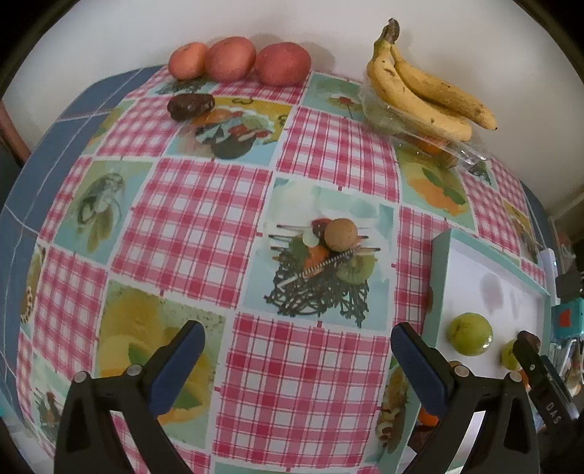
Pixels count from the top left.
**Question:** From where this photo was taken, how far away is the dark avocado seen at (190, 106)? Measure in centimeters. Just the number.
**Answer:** 18.2

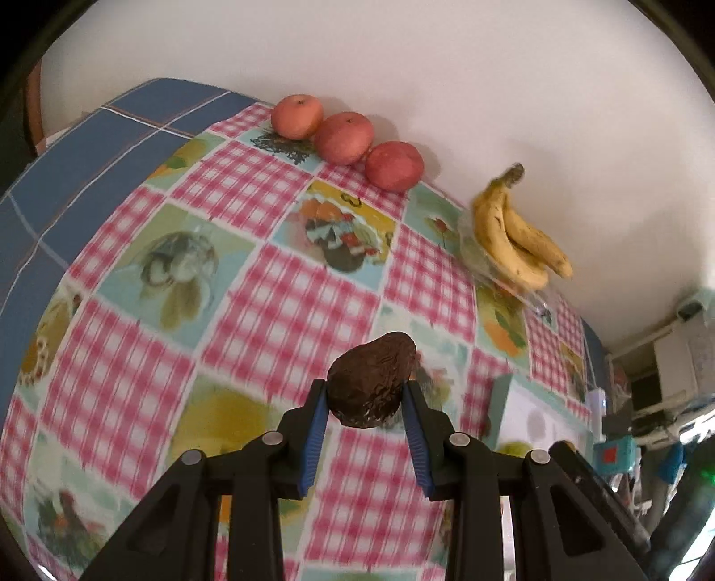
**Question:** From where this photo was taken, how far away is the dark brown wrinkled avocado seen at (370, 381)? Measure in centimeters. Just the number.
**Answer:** 10.7

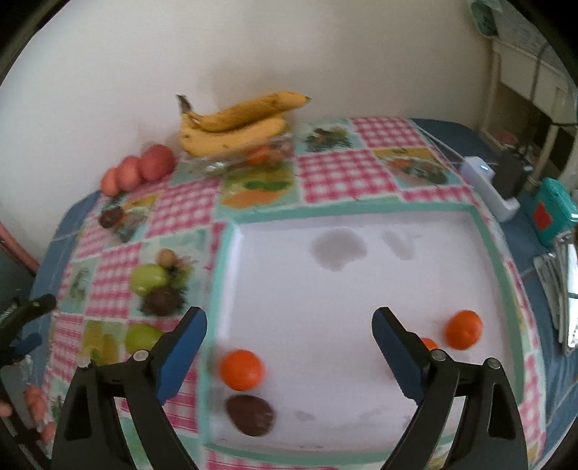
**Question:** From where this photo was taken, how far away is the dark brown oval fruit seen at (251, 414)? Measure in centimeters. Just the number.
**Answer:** 12.4

